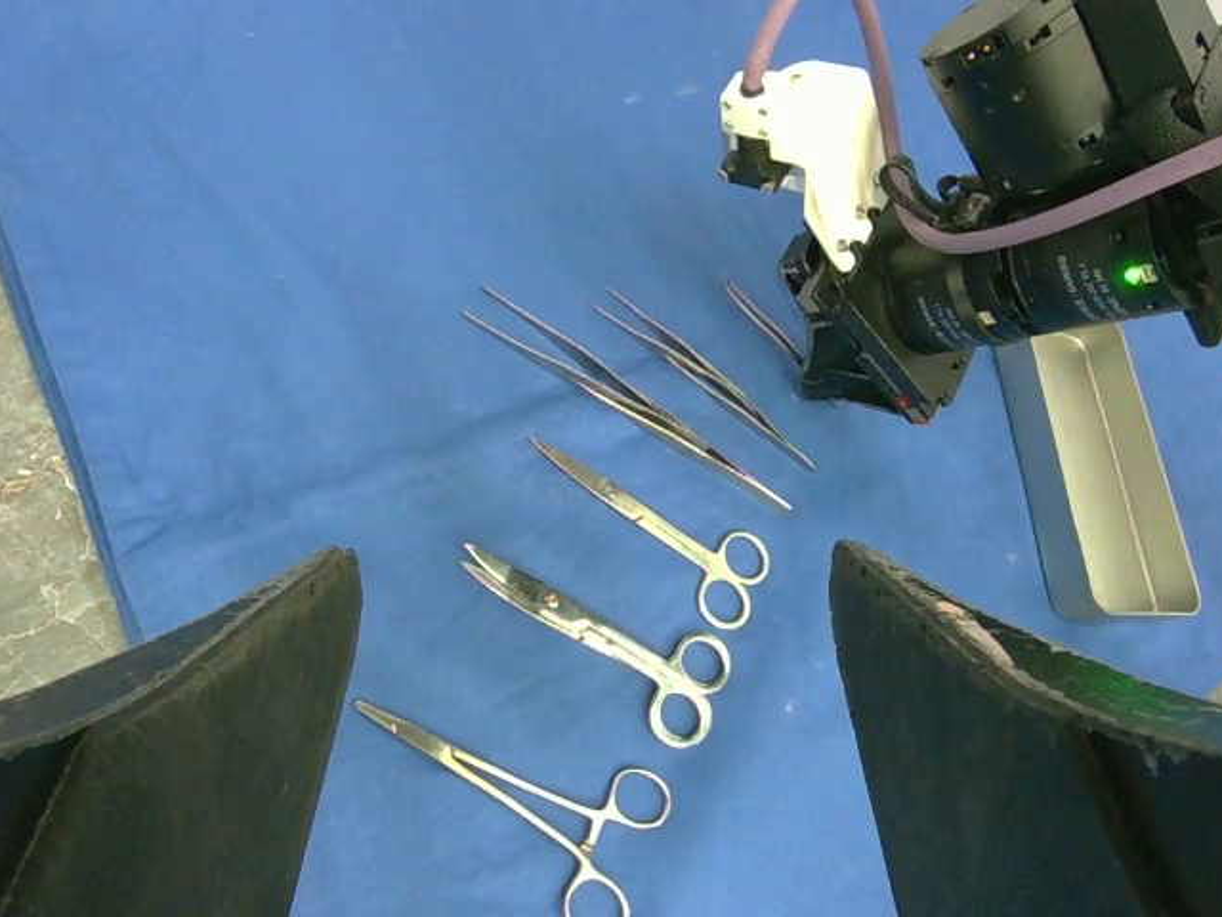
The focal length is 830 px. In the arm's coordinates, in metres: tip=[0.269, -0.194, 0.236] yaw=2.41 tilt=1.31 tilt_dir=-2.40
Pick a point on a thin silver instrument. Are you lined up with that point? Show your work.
Thin silver instrument: at (711, 558)
Where the gripper would land if it went straight down: (424, 707)
Offset right in the picture ≈ 0.134 m
Offset up in the picture ≈ 0.074 m
Picture right, in the arm's axes = (cos(yaw), sin(yaw)) = (cos(2.41), sin(2.41)) = (-0.744, 0.668)
Picture up, in the arm's axes = (-sin(yaw), cos(yaw)) = (-0.668, -0.744)
Move = offset right · picture right + offset up · picture up = 0.134 · (-0.744, 0.668) + 0.074 · (-0.668, -0.744) = (-0.149, 0.034) m
Goal = tip + move = (0.269, -0.194) + (-0.149, 0.034) = (0.120, -0.160) m
Length of the move = √((-0.149)² + 0.034²) = 0.153 m
Lined up (within 0.02 m)? 0.153 ≥ 0.02, so no
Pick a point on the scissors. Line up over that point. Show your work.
Scissors: at (451, 755)
Where the gripper would land if it went straight down: (424, 707)
Offset right in the picture ≈ 0.012 m
Offset up in the picture ≈ -0.018 m
Picture right, in the arm's axes = (cos(yaw), sin(yaw)) = (cos(2.41), sin(2.41)) = (-0.744, 0.668)
Picture up, in the arm's axes = (-sin(yaw), cos(yaw)) = (-0.668, -0.744)
Move = offset right · picture right + offset up · picture up = 0.012 · (-0.744, 0.668) + (-0.018) · (-0.668, -0.744) = (0.003, 0.021) m
Goal = tip + move = (0.269, -0.194) + (0.003, 0.021) = (0.272, -0.173) m
Length of the move = √(0.003² + 0.021²) = 0.021 m
Lined up already (within 0.02 m)? 0.021 ≥ 0.02, so no
